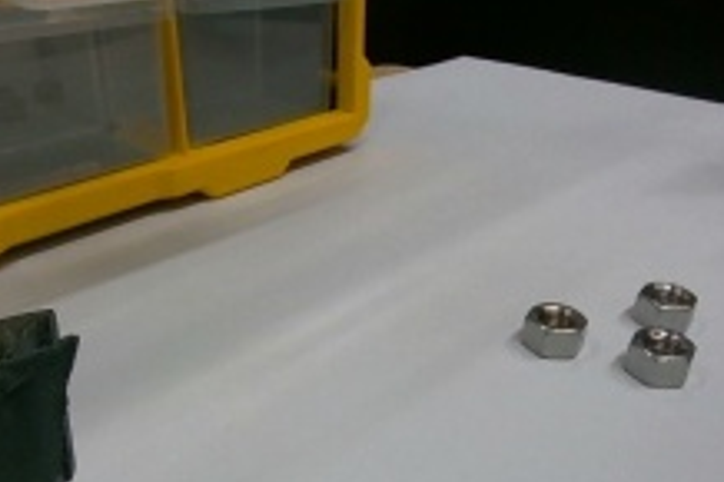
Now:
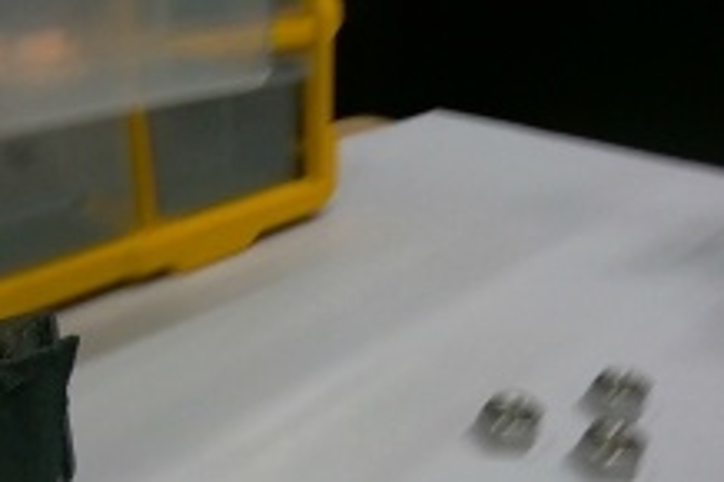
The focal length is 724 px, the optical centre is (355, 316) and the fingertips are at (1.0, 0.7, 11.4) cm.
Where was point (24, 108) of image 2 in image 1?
[62, 1]
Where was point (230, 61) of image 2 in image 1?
out of view
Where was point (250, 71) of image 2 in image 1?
out of view
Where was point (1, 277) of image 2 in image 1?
[35, 195]
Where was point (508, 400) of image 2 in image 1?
[548, 312]
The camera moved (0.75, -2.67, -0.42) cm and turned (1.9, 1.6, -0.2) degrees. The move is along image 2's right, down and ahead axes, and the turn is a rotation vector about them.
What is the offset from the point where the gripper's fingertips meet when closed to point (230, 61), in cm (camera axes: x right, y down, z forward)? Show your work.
Same point in image 1: out of view, so can't triangulate
Depth by eye: about 26.5 cm
Right of the camera = (x - centre x) * depth / focal length = (230 - 355) * 26.5 / 724 = -4.6 cm
Down from the camera = (y - centre y) * depth / focal length = (61 - 316) * 26.5 / 724 = -9.3 cm
Offset = (right, down, depth) - fingertips = (-4.6, -9.3, 26.5) - (1.0, 0.7, 11.4) = (-5.6, -10.0, 15.1) cm
Between the fingers? no
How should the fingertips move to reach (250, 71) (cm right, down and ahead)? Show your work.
Same point in image 1: out of view, so can't triangulate
Depth by eye: about 27.3 cm
Right of the camera = (x - centre x) * depth / focal length = (250 - 355) * 27.3 / 724 = -4.0 cm
Down from the camera = (y - centre y) * depth / focal length = (71 - 316) * 27.3 / 724 = -9.2 cm
Offset = (right, down, depth) - fingertips = (-4.0, -9.2, 27.3) - (1.0, 0.7, 11.4) = (-5.0, -9.9, 15.9) cm
Between the fingers? no
